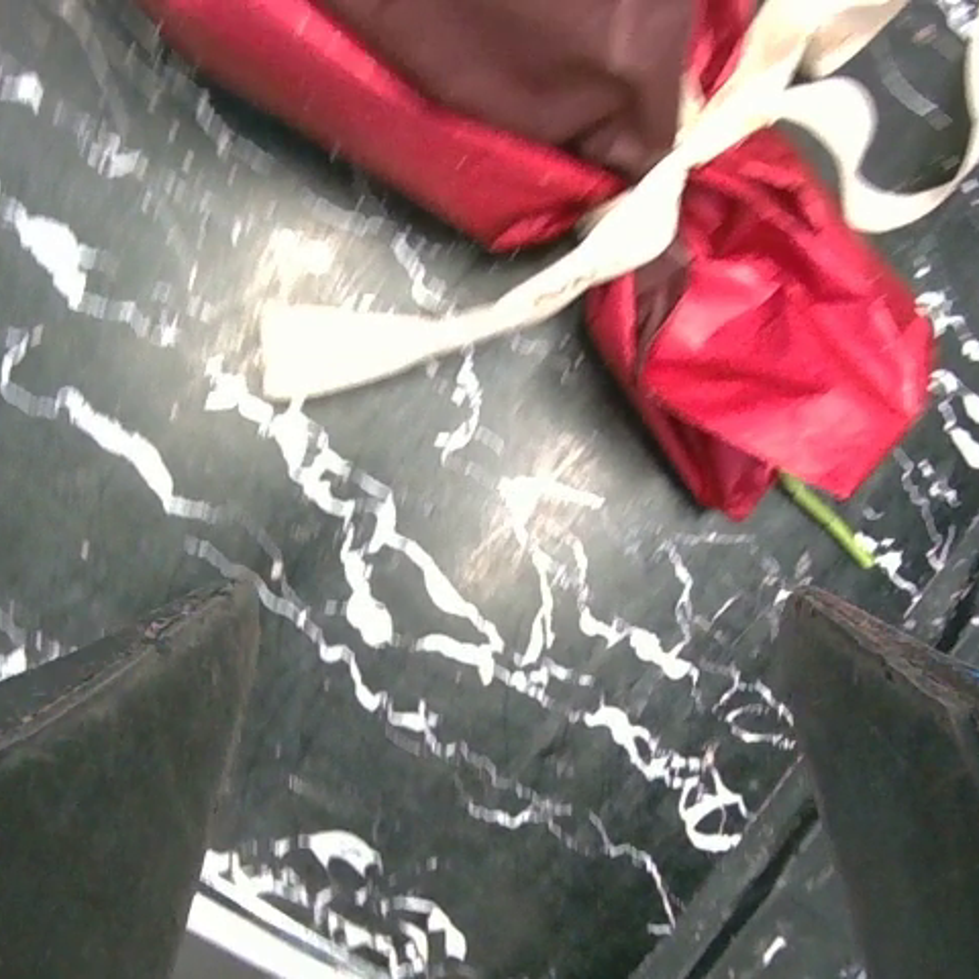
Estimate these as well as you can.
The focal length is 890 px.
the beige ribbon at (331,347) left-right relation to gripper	Left
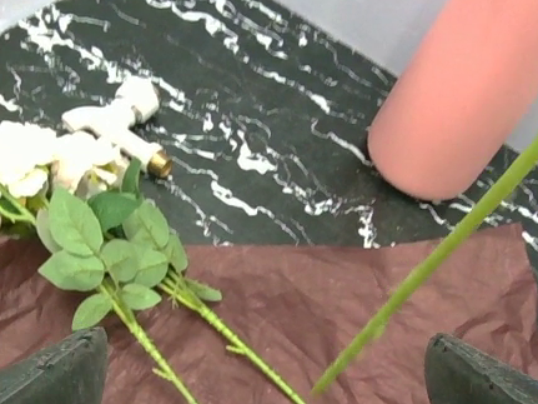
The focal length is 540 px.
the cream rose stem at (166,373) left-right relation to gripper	Left
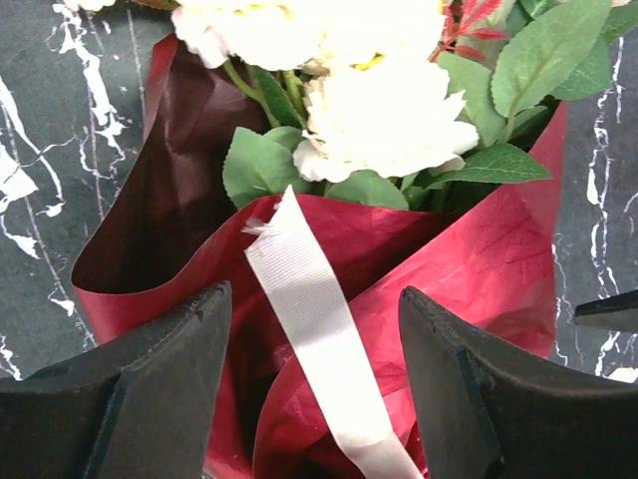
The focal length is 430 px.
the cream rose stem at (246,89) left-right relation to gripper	Left
